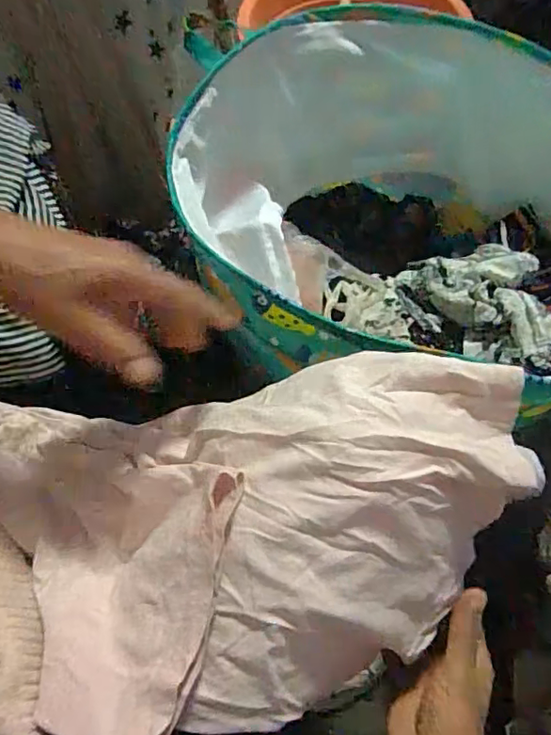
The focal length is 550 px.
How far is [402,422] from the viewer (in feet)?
1.089

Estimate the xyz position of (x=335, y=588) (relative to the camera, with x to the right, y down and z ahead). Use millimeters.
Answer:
(37, 134, 331)

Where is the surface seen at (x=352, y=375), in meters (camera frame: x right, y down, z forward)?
(0.051, 0.005, 0.356)

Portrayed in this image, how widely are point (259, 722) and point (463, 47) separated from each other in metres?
0.723

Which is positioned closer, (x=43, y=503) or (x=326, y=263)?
(x=43, y=503)

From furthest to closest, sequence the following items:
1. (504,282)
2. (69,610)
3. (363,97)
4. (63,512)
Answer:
1. (363,97)
2. (504,282)
3. (63,512)
4. (69,610)

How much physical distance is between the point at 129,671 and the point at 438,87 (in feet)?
2.403

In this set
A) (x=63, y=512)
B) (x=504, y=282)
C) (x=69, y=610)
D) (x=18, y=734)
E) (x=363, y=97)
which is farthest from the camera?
(x=363, y=97)

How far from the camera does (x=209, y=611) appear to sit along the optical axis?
32.6cm

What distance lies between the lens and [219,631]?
1.088ft

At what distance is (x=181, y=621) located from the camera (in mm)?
333

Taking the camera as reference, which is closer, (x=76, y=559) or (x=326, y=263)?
(x=76, y=559)

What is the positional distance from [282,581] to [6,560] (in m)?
0.200

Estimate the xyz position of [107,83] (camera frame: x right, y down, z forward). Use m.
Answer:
(-0.198, -0.340, 0.684)

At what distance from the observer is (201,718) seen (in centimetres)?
33.2

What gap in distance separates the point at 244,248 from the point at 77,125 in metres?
0.291

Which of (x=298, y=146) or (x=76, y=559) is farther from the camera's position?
(x=298, y=146)

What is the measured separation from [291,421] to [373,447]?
0.054 m

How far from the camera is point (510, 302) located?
2.126 feet

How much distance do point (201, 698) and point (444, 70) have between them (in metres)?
0.723

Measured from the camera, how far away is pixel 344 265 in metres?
0.795

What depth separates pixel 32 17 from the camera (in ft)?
2.019

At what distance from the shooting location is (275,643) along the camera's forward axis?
1.082 feet
